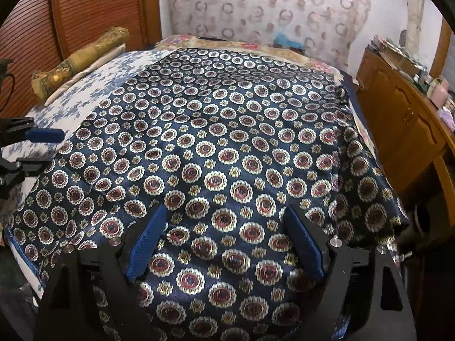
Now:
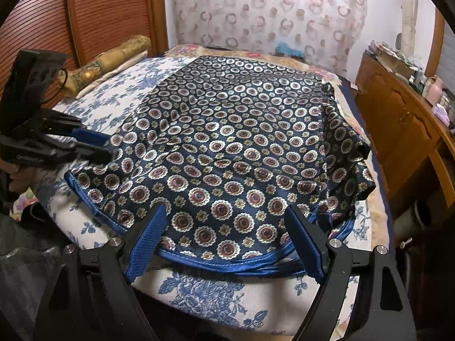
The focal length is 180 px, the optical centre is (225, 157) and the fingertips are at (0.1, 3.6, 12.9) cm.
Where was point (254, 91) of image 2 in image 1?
[241, 97]
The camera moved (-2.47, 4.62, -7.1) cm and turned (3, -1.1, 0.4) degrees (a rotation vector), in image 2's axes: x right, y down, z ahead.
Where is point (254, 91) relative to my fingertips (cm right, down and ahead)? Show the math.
Same point in image 1: (241, 97)
Lens distortion: too large to triangulate
Estimated depth ≈ 25.6 cm
Right of the camera ≈ 4.5 cm
Down from the camera ≈ -10.0 cm
From the fingertips = (right, down, depth) - fingertips = (4.5, -10.0, 25.6) - (0.1, 3.6, 12.9) = (4.4, -13.6, 12.7) cm
If I closed now, would that point be between the fingertips? no
